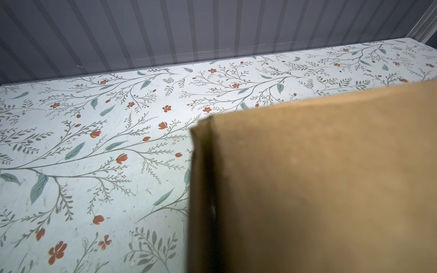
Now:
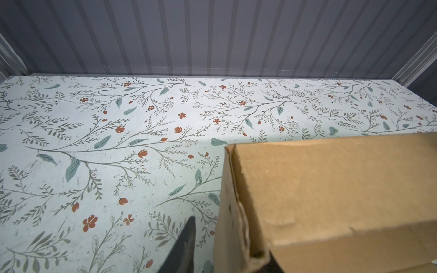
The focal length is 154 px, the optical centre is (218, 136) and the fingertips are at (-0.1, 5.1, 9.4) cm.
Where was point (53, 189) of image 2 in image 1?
[15, 215]
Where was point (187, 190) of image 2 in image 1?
[175, 196]
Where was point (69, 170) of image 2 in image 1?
[35, 189]
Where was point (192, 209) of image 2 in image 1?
[182, 219]
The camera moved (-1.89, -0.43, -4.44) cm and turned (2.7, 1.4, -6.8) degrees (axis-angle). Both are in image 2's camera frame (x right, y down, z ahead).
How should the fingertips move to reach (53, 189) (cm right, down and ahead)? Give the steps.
Same point in image 1: (15, 215)
Lens distortion: small
Without the rotation = (15, 215) rotated by (-2.7, -1.4, 6.8) degrees = (-9, 201)
Parallax in x = -9 - 53 = -62 px
Pixels from centre = -9 - 218 = -227 px
Depth = (focal length · move right - pixels from centre · move ahead) / parallax = (154 · (-1.89) - (-227) · (-4.44)) / (-62) = (-291.06 - 1007.88) / (-62) = -1298.94 / (-62) = 21.0 cm
Right of the camera ≈ -22.6 cm
Down from the camera ≈ 6.8 cm
From the fingertips = (right, down, depth) - fingertips = (-22.6, 6.8, 21.0) - (-0.1, 5.1, 9.4) = (-22.5, 1.7, 11.6) cm
Between the fingers? no
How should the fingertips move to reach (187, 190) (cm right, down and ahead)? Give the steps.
Same point in image 1: (175, 196)
Lens distortion: small
Without the rotation = (175, 196) rotated by (-2.7, -1.4, 6.8) degrees = (163, 199)
Parallax in x = 163 - 187 = -24 px
Pixels from centre = 163 - 218 = -55 px
Depth = (focal length · move right - pixels from centre · move ahead) / parallax = (154 · (-1.89) - (-55) · (-4.44)) / (-24) = (-291.06 - 244.2) / (-24) = -535.26 / (-24) = 22.3 cm
Right of the camera ≈ -4.5 cm
Down from the camera ≈ 7.3 cm
From the fingertips = (right, down, depth) - fingertips = (-4.5, 7.3, 22.3) - (-0.1, 5.1, 9.4) = (-4.4, 2.2, 12.9) cm
Between the fingers? no
